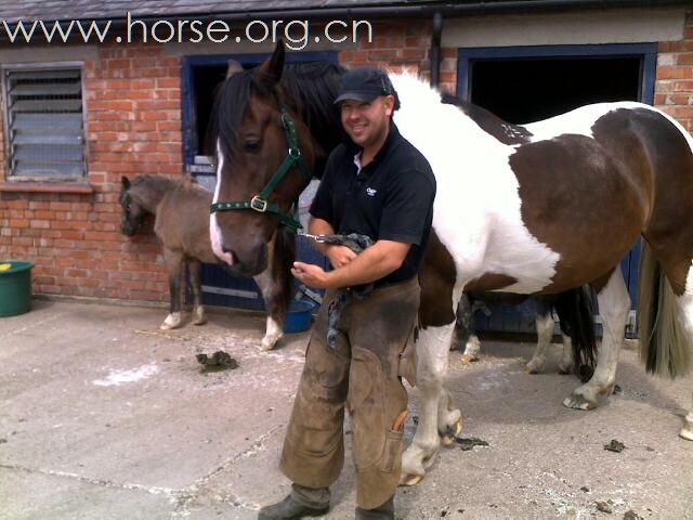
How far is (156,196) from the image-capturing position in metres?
6.10

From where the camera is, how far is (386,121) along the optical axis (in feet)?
7.96

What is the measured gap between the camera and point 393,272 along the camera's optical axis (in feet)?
8.21

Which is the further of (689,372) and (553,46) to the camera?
(553,46)

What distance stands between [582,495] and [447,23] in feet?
12.6

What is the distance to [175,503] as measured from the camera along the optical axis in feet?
9.79

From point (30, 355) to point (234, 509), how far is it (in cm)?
311

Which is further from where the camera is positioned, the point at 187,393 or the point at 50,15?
the point at 50,15

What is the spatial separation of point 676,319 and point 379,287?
237cm

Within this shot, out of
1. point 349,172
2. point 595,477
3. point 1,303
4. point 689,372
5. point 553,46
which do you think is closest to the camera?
point 349,172

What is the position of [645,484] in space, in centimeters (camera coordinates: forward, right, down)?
(313, 146, 110)

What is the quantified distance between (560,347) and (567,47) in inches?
96.6

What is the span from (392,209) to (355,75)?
20.2 inches

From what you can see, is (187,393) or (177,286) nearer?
(187,393)

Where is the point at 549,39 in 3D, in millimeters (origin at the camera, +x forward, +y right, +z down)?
(5117, 1622, -1760)

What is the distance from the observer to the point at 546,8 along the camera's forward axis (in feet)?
16.0

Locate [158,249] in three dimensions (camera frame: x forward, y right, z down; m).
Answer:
(6.54, -1.92, -0.10)

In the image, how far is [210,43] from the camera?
6055 mm

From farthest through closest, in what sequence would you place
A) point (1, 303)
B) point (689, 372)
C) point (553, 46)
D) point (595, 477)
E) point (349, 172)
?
point (1, 303), point (553, 46), point (689, 372), point (595, 477), point (349, 172)

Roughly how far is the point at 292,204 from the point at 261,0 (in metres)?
3.79

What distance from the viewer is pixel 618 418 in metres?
3.95

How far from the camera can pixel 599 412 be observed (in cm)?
405

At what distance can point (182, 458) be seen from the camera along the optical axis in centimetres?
345
